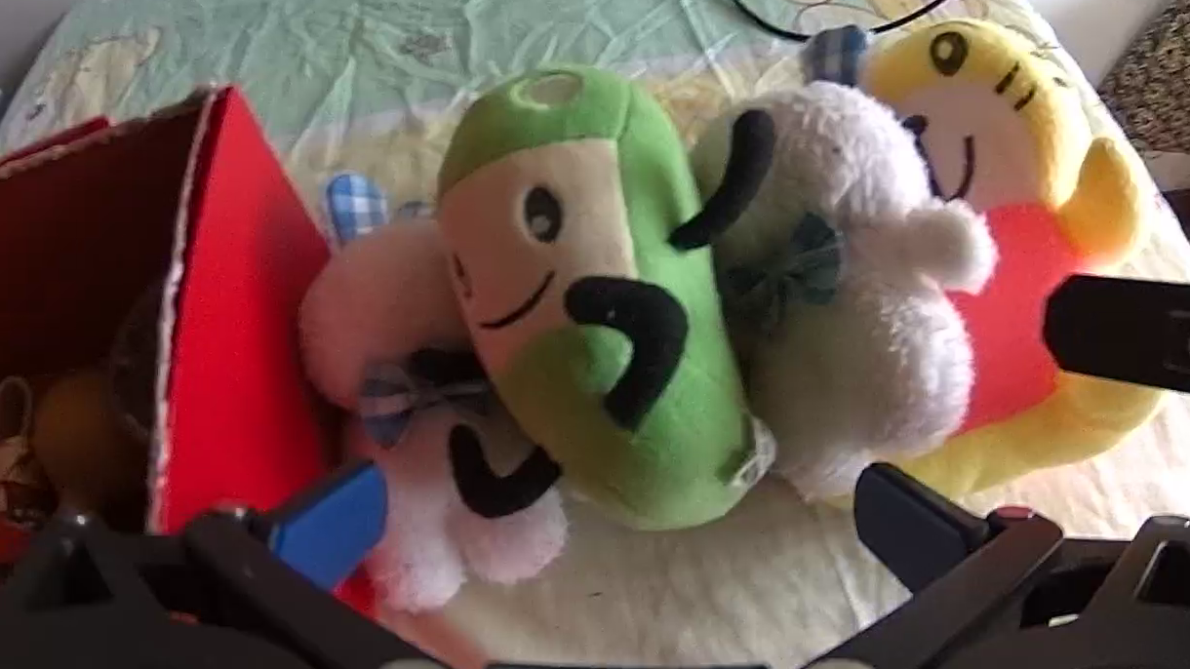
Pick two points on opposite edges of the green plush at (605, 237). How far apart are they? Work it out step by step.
Actual span ≈ 11.4 cm
Opposite edges: (605, 71), (605, 508)
Span in the image = 508 - 71 = 437 px
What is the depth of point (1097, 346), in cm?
10.8
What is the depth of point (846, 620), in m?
0.22
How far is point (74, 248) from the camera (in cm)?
21.7
